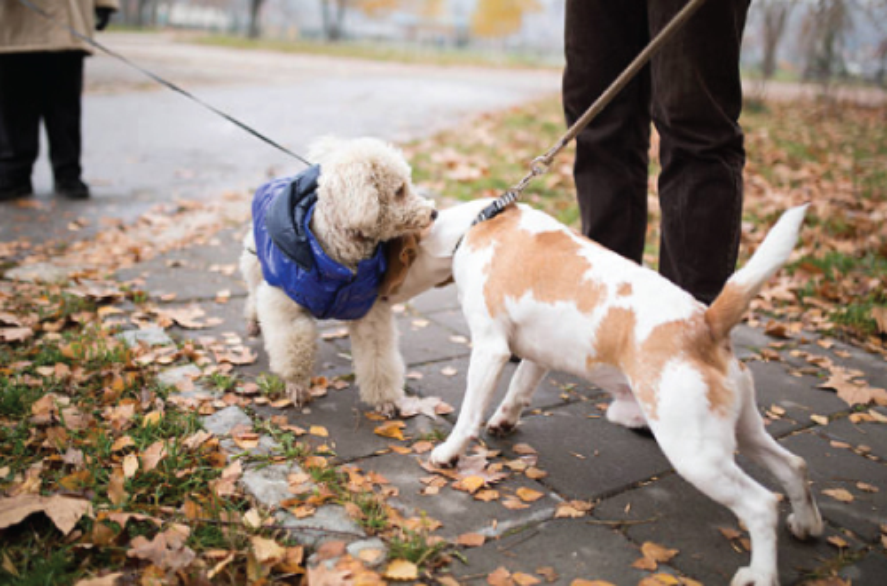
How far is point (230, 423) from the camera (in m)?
2.916
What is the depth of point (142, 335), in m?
3.615
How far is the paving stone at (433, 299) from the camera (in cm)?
467.6
